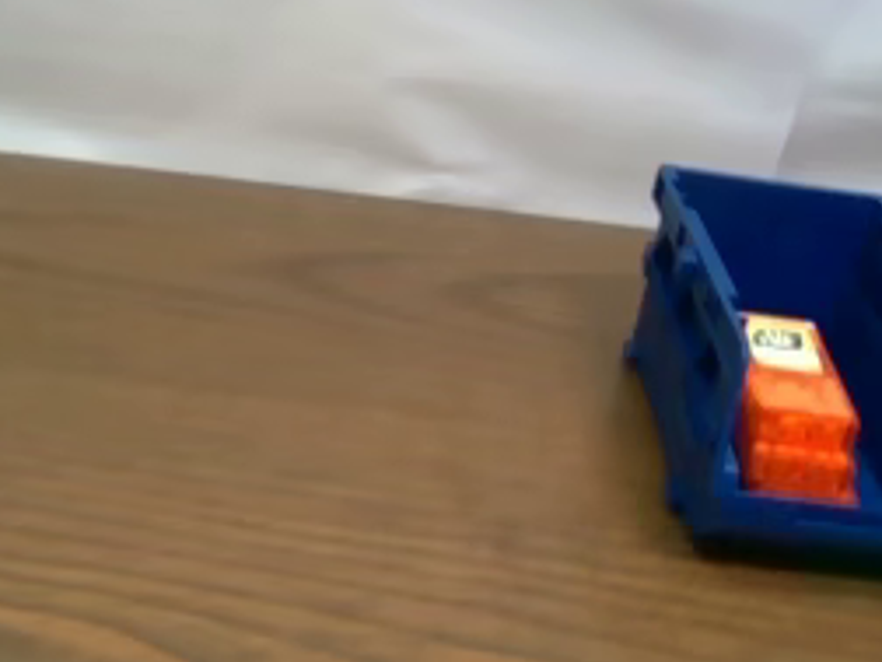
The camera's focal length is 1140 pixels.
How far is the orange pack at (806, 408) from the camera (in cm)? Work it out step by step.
Actual span ≈ 3.8 cm
Opposite edges: (743, 408), (852, 408)
Span in the image = 852 - 743 = 109 px
Distance = focal length · actual span / span in the image = 1140 · 3.8 / 109 = 39.7 cm
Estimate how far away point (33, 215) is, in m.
0.559
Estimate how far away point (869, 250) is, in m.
0.469
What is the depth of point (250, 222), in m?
0.577
